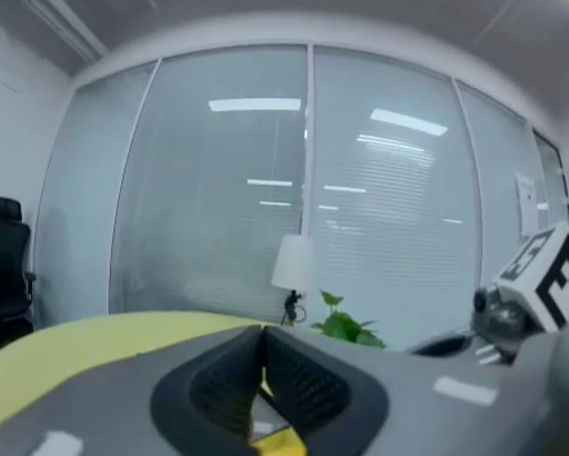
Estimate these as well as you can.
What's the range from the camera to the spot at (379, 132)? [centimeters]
96.8cm, roughly.
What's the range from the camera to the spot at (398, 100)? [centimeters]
99.1cm, roughly.
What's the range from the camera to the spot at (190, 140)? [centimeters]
95.7cm, roughly.
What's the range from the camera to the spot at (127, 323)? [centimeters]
51.8cm, roughly.
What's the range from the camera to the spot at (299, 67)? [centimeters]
100.7cm, roughly.
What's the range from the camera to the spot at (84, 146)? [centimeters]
95.1cm, roughly.
